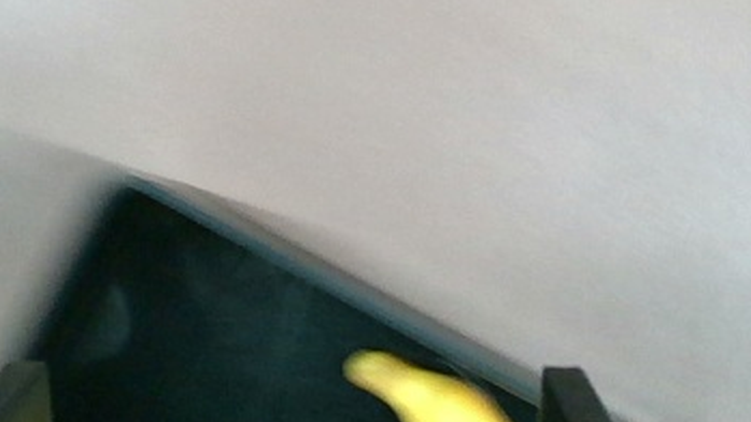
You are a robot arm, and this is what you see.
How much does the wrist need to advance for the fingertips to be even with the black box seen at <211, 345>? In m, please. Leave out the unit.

0.224

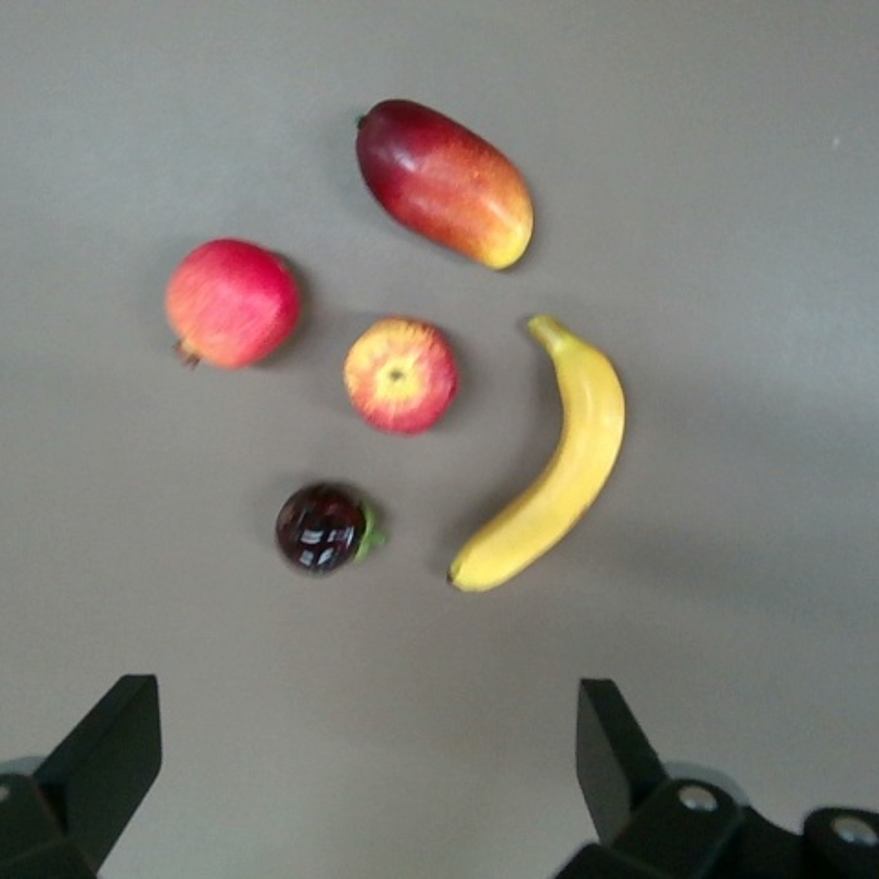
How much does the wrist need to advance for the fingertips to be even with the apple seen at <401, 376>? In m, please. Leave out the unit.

0.264

